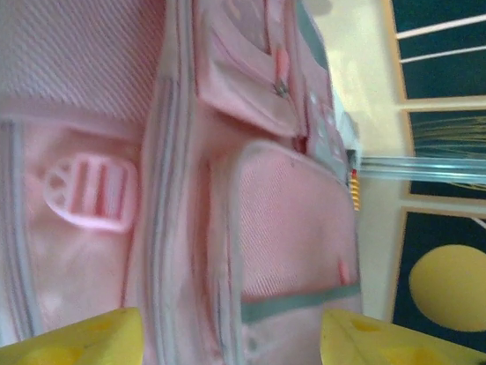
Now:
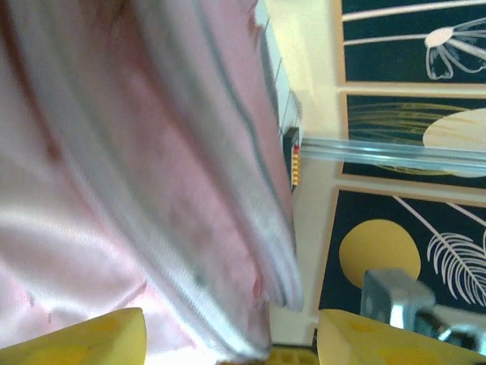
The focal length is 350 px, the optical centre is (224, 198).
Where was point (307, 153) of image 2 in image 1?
[368, 173]
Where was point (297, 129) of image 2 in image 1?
[353, 151]
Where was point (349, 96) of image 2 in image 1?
[412, 113]
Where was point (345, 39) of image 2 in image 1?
[402, 57]
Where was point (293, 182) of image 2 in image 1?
[354, 207]
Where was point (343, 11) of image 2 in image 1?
[398, 30]
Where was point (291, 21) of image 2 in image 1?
[339, 45]
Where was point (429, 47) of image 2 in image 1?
out of view
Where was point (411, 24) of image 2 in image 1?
[482, 34]
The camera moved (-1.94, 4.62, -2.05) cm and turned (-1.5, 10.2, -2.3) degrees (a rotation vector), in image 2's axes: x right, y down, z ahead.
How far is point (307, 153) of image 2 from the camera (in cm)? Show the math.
Same point in image 1: (368, 173)
Lens distortion: small
Corrected for the turn = (368, 173) rotated by (1.5, -10.2, 2.3) degrees = (301, 170)
Shift in y = 170 - 153 = 17 px
Pixels from centre = 170 - 198 = -28 px
Depth = (focal length * move down - pixels from centre * move ahead) / shift = (350 * 4.62 - (-28) * (-2.05)) / 17 = (1617 - 57.4) / 17 = 1559.6 / 17 = 91.7 cm
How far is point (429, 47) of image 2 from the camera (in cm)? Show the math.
Same point in image 1: out of view, so can't triangulate
Depth ≈ 53.0 cm
